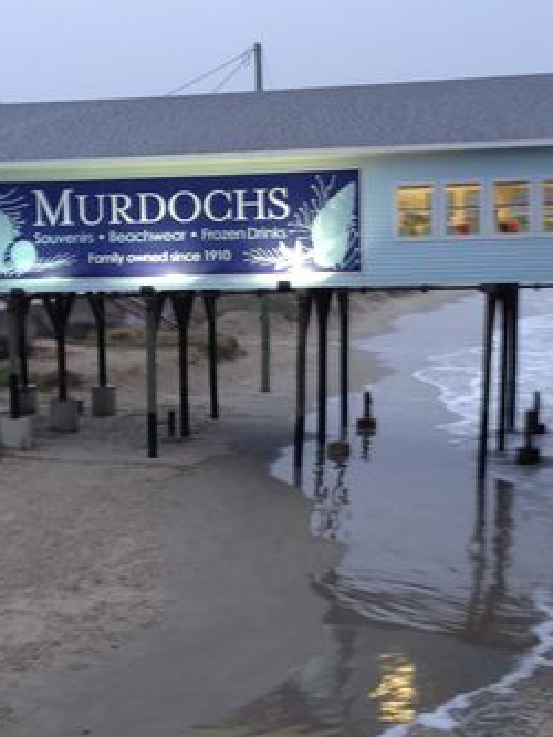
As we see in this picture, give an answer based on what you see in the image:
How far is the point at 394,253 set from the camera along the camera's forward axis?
878 inches

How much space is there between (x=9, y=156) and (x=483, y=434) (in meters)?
10.7

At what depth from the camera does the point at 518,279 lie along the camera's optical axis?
21986mm

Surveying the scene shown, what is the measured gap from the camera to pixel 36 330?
148 feet

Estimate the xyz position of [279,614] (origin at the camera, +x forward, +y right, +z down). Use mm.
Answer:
(14651, 38, 2982)

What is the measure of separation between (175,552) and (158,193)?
8355 mm

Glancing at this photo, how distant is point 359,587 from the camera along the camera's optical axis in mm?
15881

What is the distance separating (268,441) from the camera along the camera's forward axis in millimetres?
27094

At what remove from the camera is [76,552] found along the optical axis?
17.0m

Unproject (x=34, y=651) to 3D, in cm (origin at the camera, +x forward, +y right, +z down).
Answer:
(1289, -260, 304)

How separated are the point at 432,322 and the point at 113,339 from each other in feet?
83.9

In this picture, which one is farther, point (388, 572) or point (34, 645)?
point (388, 572)

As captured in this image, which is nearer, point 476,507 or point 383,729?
point 383,729

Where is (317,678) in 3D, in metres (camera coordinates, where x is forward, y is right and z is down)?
(12.52, 0.42, 3.21)

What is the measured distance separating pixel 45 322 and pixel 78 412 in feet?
58.4

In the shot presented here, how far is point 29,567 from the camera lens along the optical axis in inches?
634

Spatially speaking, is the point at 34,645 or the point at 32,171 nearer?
the point at 34,645

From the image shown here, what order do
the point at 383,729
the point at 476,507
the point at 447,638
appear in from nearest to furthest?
the point at 383,729 < the point at 447,638 < the point at 476,507

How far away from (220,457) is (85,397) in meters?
8.98

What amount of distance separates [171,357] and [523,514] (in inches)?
899

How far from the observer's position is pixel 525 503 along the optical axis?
21182 mm

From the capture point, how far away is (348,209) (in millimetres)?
22289

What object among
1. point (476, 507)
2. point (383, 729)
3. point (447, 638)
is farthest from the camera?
point (476, 507)
